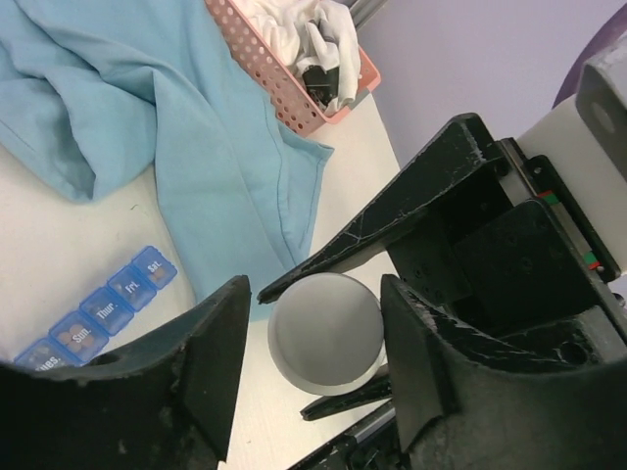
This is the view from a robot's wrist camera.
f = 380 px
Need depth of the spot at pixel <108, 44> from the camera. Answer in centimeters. 36.6
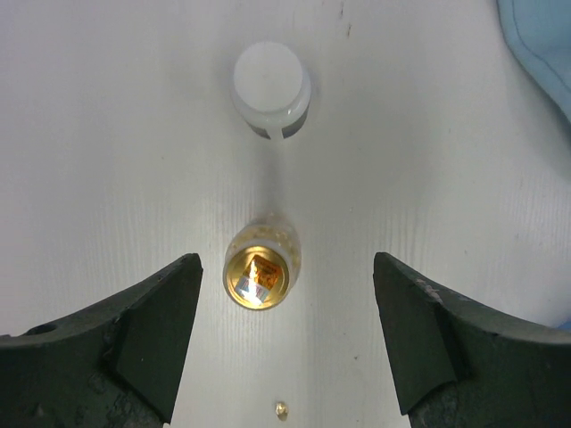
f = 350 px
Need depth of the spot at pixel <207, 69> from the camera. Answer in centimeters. 27.4
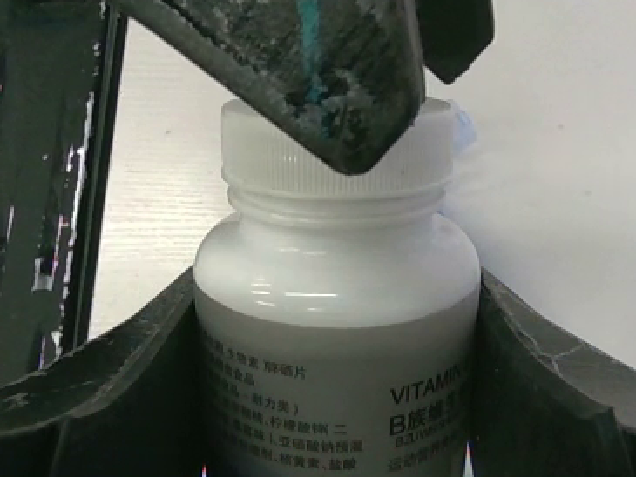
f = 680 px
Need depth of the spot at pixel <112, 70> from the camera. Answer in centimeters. 42.0
